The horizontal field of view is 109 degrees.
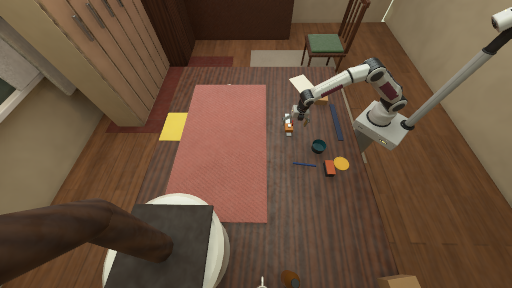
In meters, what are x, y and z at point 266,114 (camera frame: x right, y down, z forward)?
(0.088, -0.247, 1.551)

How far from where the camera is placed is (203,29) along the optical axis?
3349 millimetres

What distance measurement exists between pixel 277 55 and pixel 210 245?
3177 millimetres

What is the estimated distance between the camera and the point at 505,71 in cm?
189.7

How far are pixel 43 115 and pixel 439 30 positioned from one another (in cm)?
494.6

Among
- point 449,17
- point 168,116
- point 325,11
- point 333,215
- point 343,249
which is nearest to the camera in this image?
point 343,249

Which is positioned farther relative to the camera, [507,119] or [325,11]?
[325,11]

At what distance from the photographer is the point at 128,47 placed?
2106 mm

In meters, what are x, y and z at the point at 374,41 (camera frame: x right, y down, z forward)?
(2.174, -1.880, 3.404)

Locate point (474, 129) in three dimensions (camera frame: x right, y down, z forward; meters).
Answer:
(2.552, -0.169, 2.167)

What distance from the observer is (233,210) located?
1.134 m

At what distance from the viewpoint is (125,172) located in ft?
6.922

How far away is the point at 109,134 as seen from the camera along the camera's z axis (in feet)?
7.855

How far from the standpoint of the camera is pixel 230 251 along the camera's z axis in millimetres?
1032

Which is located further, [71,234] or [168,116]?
[168,116]

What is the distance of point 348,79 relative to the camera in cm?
92.7

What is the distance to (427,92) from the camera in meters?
2.698

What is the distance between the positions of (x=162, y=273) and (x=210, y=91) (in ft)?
4.542

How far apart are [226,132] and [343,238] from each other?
103.6 cm

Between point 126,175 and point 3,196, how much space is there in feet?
2.835

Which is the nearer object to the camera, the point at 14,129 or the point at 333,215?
the point at 333,215

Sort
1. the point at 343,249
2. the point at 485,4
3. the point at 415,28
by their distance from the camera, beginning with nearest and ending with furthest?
the point at 343,249 < the point at 485,4 < the point at 415,28

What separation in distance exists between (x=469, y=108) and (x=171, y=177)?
10.948ft
